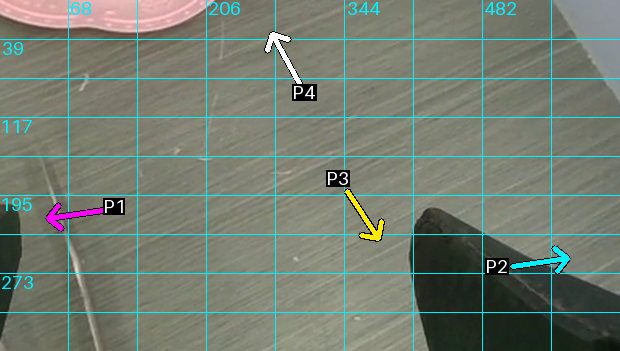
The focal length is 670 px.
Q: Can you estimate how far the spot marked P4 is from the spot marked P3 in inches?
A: 5.8 inches
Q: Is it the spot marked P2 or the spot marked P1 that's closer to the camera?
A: the spot marked P1
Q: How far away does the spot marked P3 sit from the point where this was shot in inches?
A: 16.6 inches
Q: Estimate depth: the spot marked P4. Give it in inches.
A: 17.4 inches
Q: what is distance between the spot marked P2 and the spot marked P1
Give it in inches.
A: 12.7 inches
